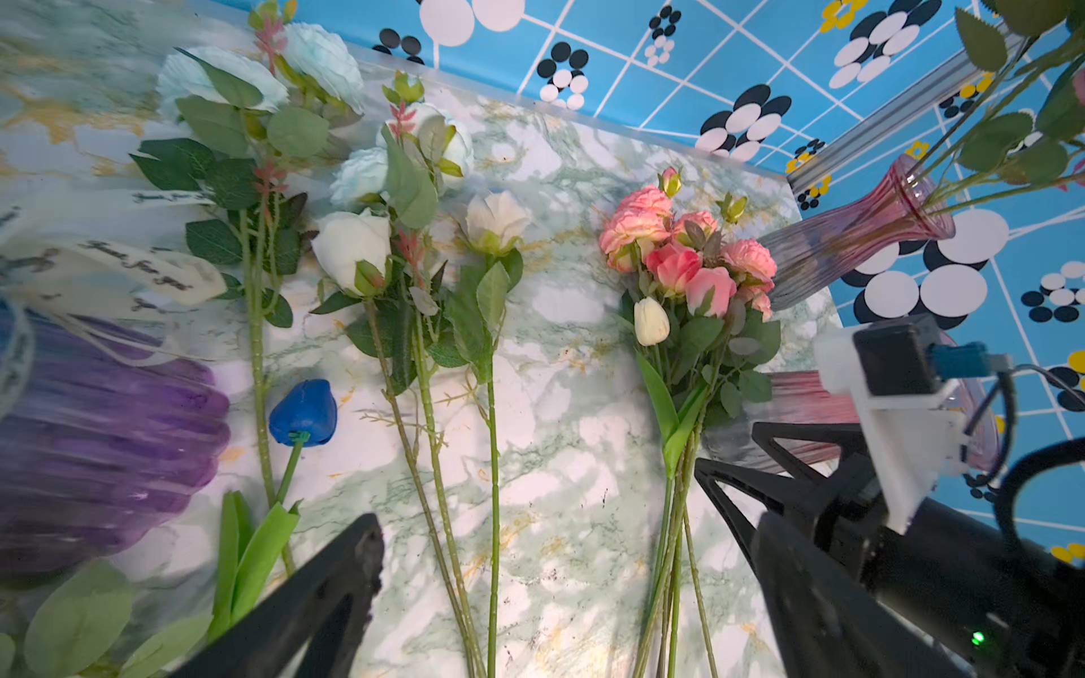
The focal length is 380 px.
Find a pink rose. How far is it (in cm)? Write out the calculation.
Pixel: (747, 257)
Edges: (724, 247), (776, 269)
Size in the image = √((776 - 724)² + (269 - 247)²) = 56 px
Actual size ≈ 6.3 cm
Distance from the camera = focal length × actual size / size in the image = 380 × 6.3 / 56 = 42.8 cm
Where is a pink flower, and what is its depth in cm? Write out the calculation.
Pixel: (714, 278)
Edges: (686, 292), (736, 292)
Size in the image = 736 - 686 = 50 px
Actual size ≈ 5.3 cm
Distance from the camera = focal length × actual size / size in the image = 380 × 5.3 / 50 = 40.3 cm
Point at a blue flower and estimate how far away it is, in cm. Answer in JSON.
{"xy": [307, 413], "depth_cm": 24.6}
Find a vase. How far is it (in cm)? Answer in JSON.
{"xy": [823, 246], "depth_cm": 47.4}
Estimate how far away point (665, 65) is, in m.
0.515
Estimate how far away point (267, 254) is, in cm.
28.2
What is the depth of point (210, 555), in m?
0.224
